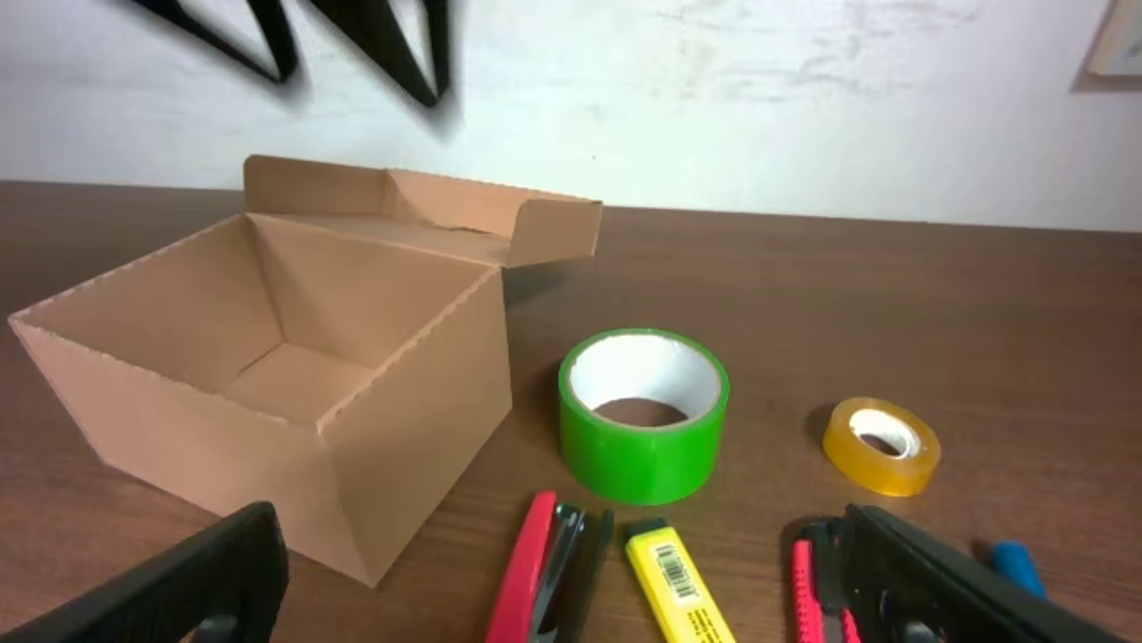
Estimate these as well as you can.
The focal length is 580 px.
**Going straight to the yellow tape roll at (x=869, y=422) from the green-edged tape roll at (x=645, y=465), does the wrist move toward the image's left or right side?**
right

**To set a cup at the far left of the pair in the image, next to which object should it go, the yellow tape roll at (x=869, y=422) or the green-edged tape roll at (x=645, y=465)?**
the green-edged tape roll

